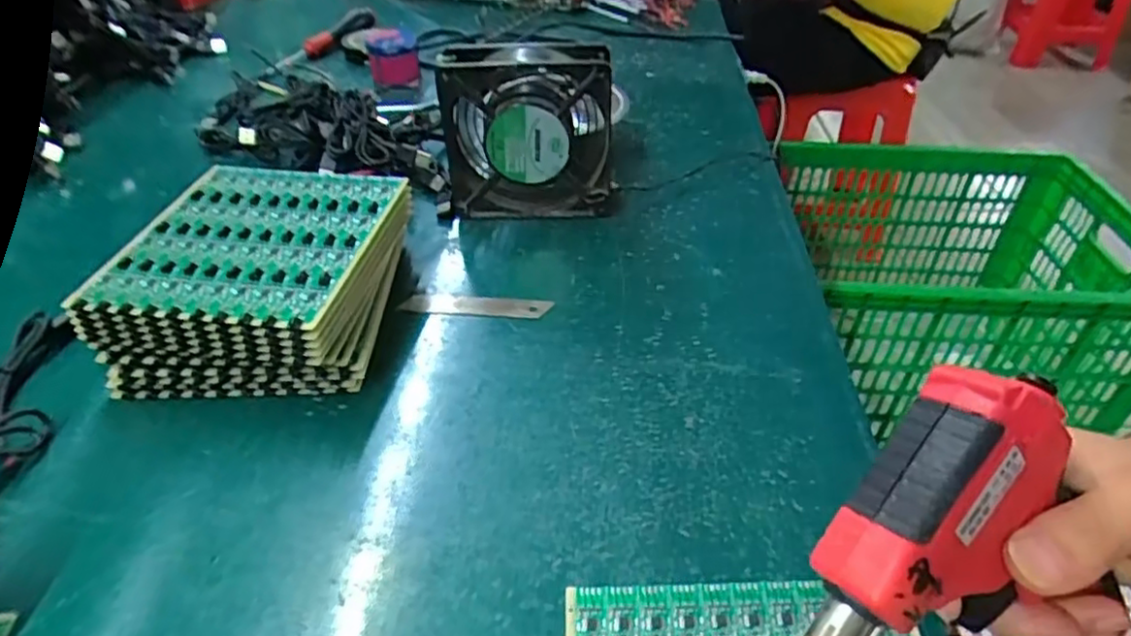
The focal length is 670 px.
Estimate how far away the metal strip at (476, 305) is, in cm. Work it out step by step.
Endpoints: (403, 302), (549, 310)
Physical size ≈ 9.6 cm
Size in the image = √((549 - 403)² + (310 - 302)²) = 146 px
Depth = focal length · physical size / size in the image = 670 · 9.6 / 146 = 44.1 cm
